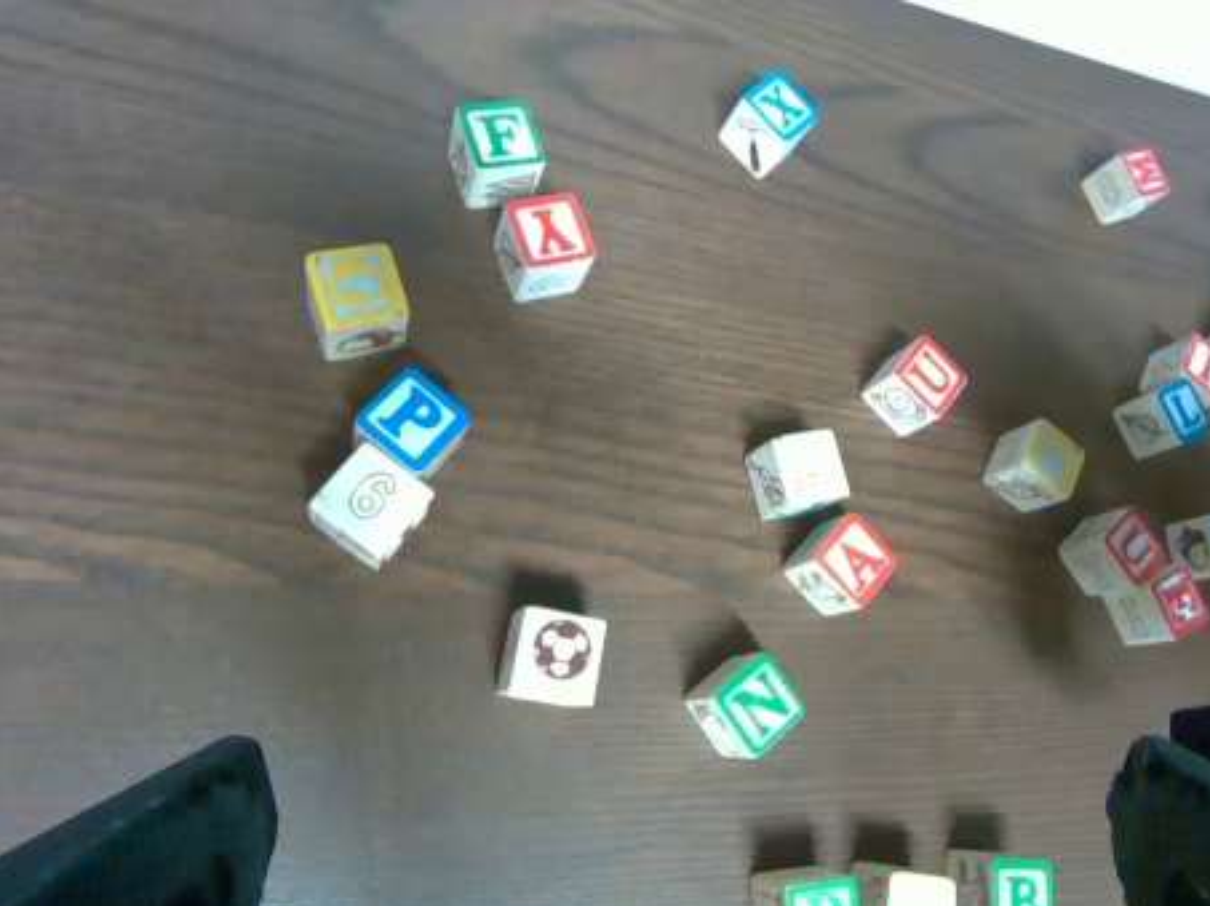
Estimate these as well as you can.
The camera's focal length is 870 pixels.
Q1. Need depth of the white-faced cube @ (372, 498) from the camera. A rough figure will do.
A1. It's roughly 29 centimetres from the lens.

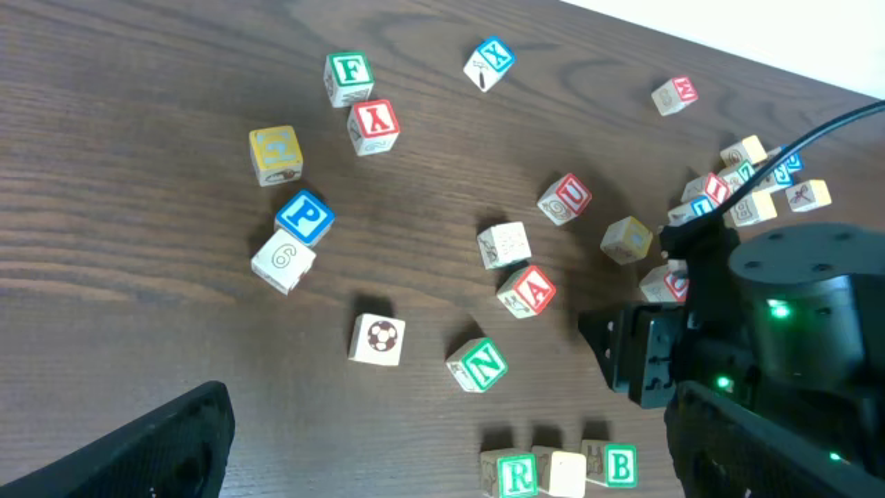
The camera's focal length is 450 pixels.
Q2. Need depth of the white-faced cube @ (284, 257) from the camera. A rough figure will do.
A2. It's roughly 29 centimetres from the lens.

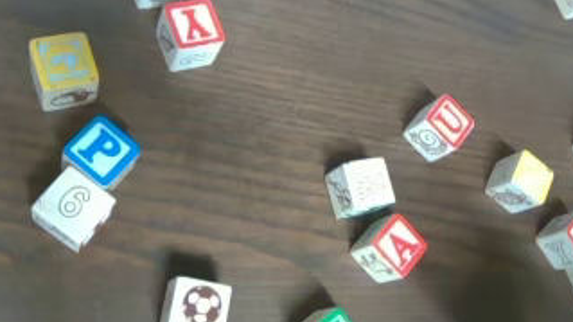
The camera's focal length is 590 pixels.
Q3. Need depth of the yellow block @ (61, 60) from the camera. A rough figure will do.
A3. It's roughly 31 centimetres from the lens.

